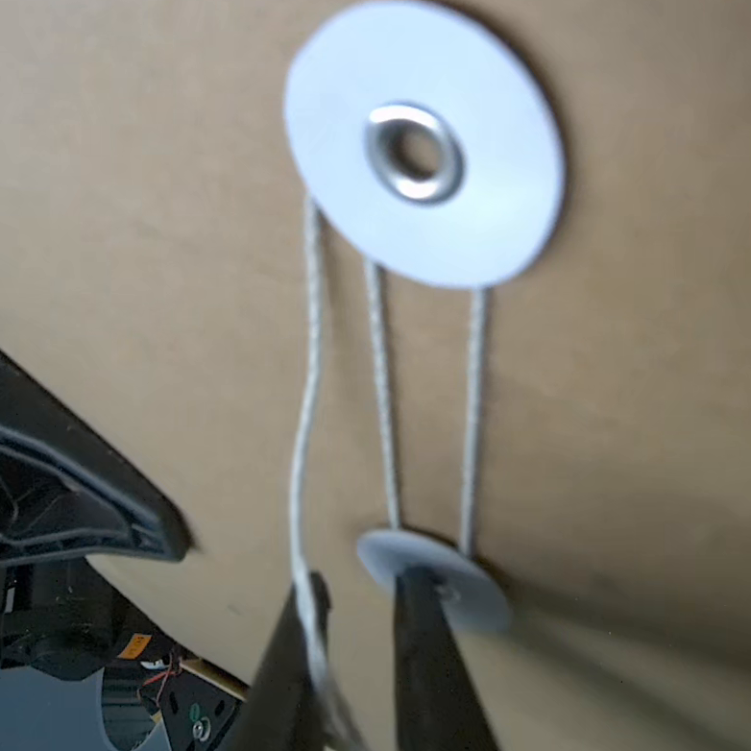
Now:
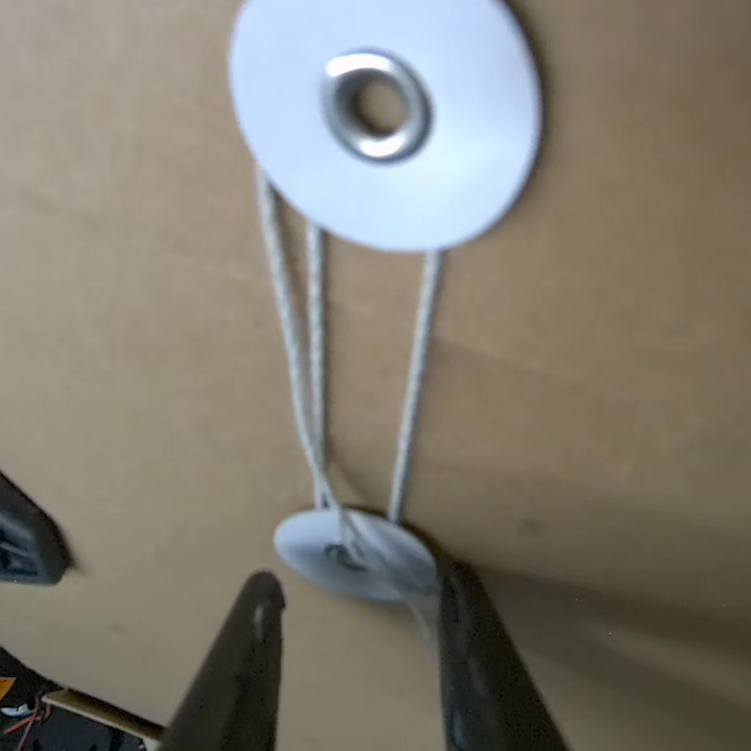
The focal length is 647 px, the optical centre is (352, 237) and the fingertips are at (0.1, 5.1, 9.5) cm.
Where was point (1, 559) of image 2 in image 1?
[133, 538]
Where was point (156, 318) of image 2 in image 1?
[247, 332]
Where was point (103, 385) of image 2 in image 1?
[208, 389]
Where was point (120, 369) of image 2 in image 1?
[221, 376]
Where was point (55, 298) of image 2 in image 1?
[164, 312]
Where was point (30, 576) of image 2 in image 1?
[158, 554]
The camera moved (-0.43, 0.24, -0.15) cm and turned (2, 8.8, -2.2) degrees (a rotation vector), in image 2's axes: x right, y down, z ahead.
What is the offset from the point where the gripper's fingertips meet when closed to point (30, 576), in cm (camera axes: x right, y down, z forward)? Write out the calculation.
In image 1: (158, 554)
Lens distortion: small
Without the rotation = (158, 554) rotated by (-2, -8.8, 2.2) degrees = (25, 593)
Parallax in y = 593 - 576 = 17 px
Pixels from centre = 593 - 237 = 356 px
Depth = (focal length · move down - pixels from centre · move ahead) / parallax = (647 · 0.24 - 356 · (-0.15)) / 17 = (155.28 - (-53.4)) / 17 = 208.68 / 17 = 12.3 cm
Right of the camera ≈ -6.2 cm
Down from the camera ≈ 6.0 cm
Offset = (right, down, depth) - fingertips = (-6.2, 6.0, 12.3) - (0.1, 5.1, 9.5) = (-6.3, 0.9, 2.8) cm
Would closing now pinch that exact spot? no
